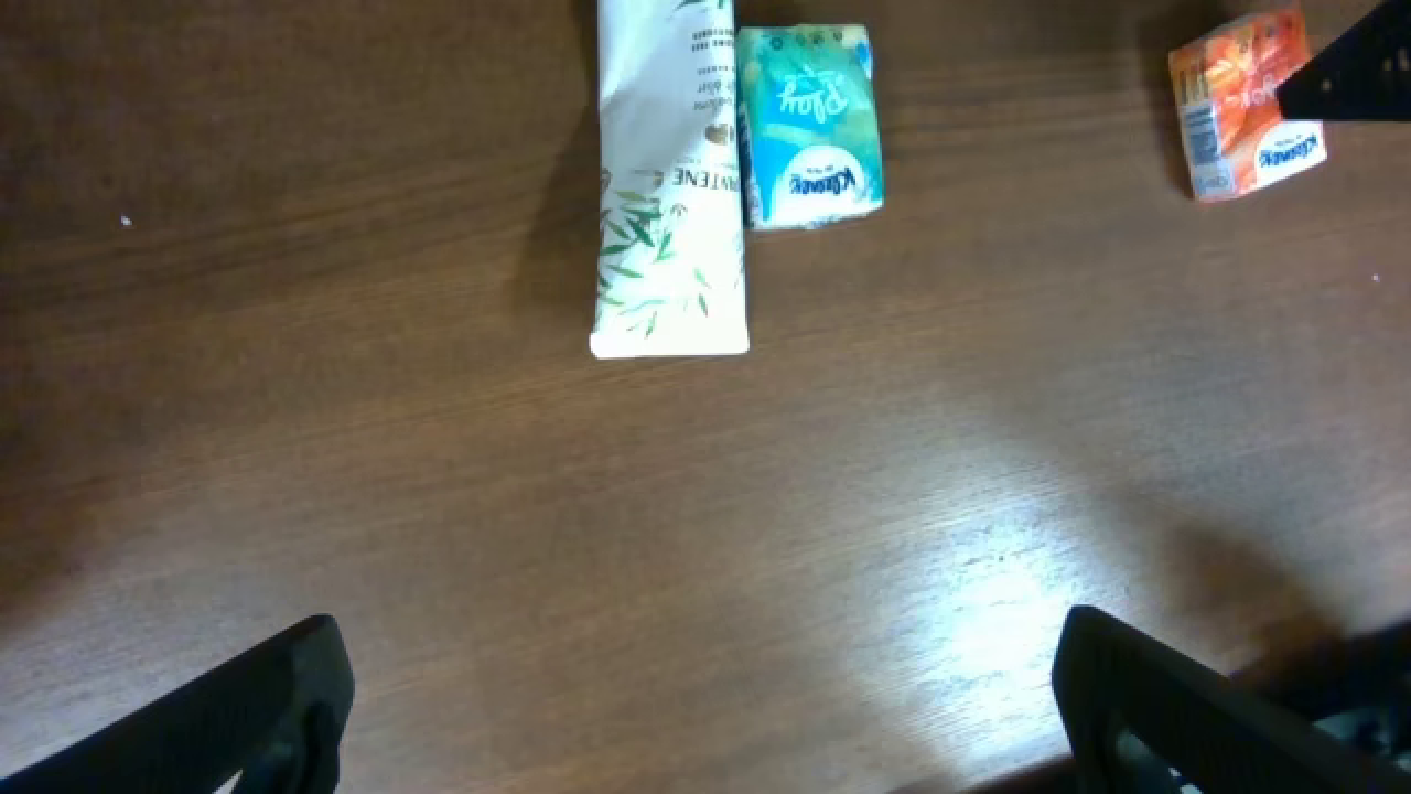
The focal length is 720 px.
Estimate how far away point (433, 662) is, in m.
0.30
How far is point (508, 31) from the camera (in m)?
0.28
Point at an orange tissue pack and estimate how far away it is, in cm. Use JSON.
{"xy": [1251, 146], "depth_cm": 33.0}
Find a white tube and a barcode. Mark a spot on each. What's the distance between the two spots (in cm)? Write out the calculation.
White tube: at (673, 221), depth ≈ 26.3 cm
Barcode: at (1202, 131), depth ≈ 33.8 cm
Gap in the image plane ≈ 25.6 cm
Depth gap = 33.8 - 26.3 = 7.5 cm
Distance = √(gap in the image plane² + depth gap²) = √(25.6² + 7.5²) = 26.7 cm
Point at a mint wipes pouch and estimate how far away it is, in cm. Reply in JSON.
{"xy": [816, 184], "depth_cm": 28.5}
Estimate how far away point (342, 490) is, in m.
0.28
